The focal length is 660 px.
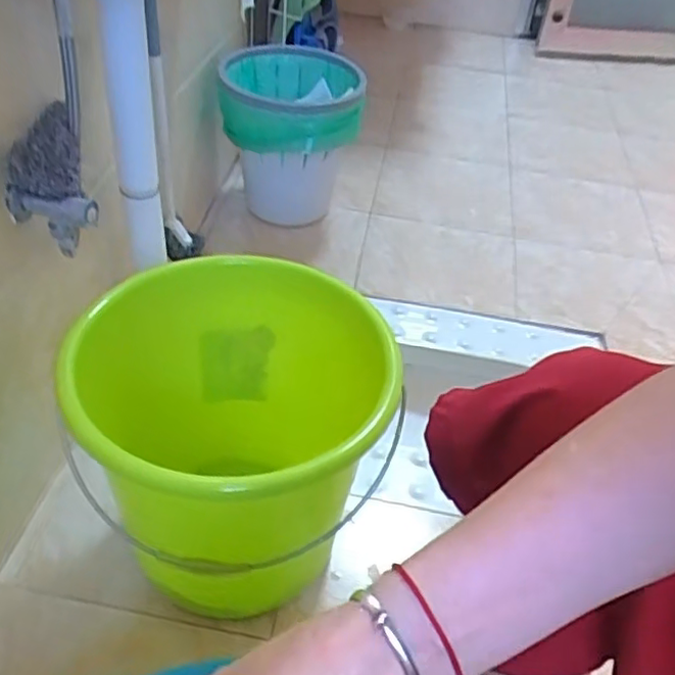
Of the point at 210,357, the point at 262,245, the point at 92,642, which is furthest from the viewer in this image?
the point at 262,245

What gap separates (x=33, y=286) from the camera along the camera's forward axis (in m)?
0.716

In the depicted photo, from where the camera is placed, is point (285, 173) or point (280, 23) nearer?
point (285, 173)

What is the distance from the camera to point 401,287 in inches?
48.84

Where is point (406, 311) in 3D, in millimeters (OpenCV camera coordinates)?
(123, -45, 1182)

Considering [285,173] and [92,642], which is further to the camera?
[285,173]

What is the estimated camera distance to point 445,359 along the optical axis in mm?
1121

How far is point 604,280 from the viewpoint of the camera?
1294mm

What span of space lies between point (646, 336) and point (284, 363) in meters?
0.708

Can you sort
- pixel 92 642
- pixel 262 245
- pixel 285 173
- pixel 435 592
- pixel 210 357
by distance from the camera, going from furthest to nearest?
pixel 262 245 > pixel 285 173 > pixel 210 357 > pixel 92 642 > pixel 435 592

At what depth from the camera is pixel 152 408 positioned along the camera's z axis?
0.871m

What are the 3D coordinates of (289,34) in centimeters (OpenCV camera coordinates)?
(-9.7, -61.2, 134.4)

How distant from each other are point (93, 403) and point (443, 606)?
0.686m

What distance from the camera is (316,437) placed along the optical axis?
0.883m

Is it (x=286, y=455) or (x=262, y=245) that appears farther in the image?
(x=262, y=245)

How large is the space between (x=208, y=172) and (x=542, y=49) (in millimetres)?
1276

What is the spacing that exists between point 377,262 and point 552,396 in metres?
0.881

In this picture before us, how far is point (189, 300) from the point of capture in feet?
2.557

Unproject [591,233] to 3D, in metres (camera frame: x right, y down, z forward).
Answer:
(0.538, -0.220, 1.406)

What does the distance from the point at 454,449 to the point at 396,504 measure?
47.0 centimetres

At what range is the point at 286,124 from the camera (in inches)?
42.95

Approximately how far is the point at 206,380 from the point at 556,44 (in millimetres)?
1798

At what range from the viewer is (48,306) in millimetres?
745
